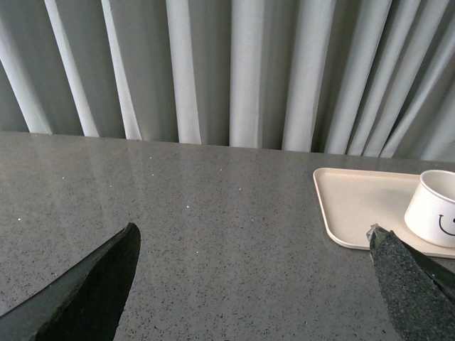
Prompt: What's the range from the camera to the mug @ <434, 217>? Answer in a sentence.
Response: Seen from the camera, the mug @ <434, 217> lies at a depth of 41.1 cm.

Prompt: How far to the left or right of where the gripper is pointing is the mug @ <434, 217>? Answer in a sentence.
Response: The off-center distance of the mug @ <434, 217> from the gripper centerline is 29.5 cm to the right.

